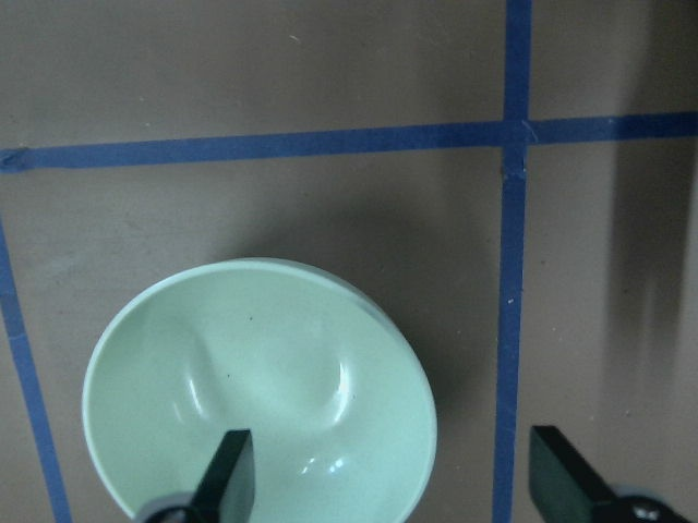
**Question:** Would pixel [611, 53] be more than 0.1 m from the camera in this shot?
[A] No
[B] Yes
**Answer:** [B]

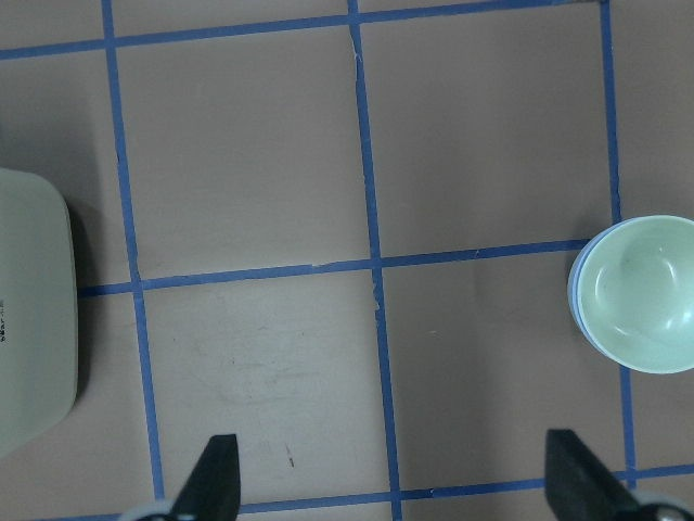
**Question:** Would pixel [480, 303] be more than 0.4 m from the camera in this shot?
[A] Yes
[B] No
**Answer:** [A]

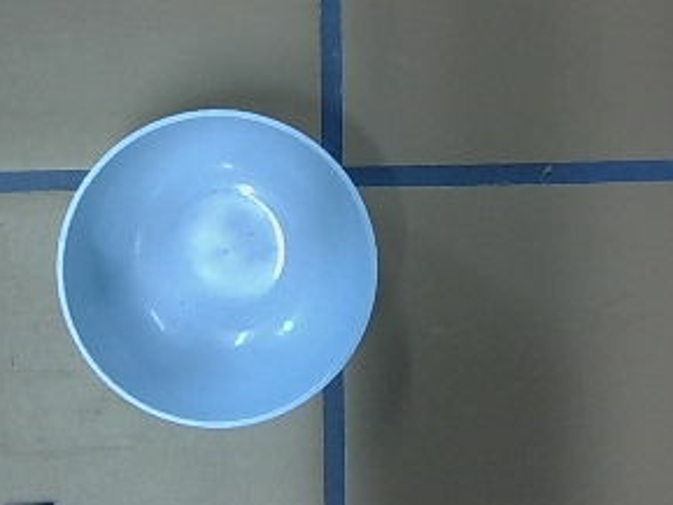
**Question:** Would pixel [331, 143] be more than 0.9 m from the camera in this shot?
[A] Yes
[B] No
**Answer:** [B]

